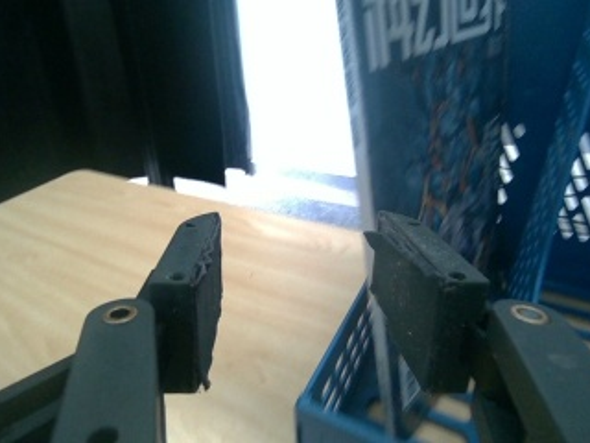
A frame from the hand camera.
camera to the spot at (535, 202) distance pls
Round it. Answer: Around 31 cm.
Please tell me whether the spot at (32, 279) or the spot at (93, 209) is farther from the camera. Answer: The spot at (93, 209).
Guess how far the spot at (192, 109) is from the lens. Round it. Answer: Around 153 cm.
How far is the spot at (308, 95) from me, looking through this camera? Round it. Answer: Around 181 cm.
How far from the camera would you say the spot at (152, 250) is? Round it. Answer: Around 43 cm.
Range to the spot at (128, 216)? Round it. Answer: Around 49 cm.
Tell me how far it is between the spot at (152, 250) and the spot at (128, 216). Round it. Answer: Around 9 cm.
